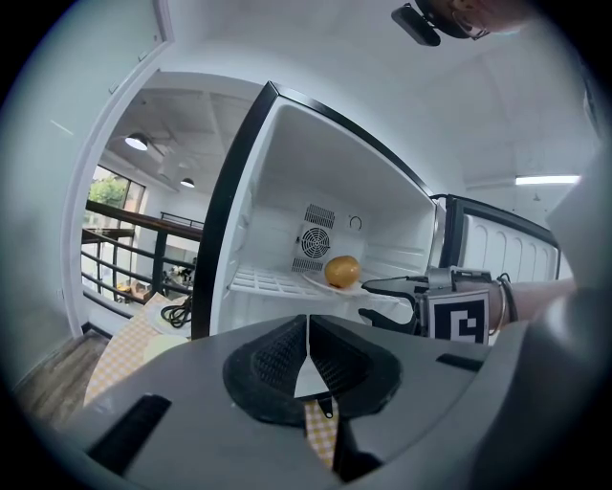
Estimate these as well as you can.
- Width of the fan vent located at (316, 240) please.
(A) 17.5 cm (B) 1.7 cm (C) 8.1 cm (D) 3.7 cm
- (C)
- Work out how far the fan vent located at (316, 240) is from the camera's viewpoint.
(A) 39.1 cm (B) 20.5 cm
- (A)
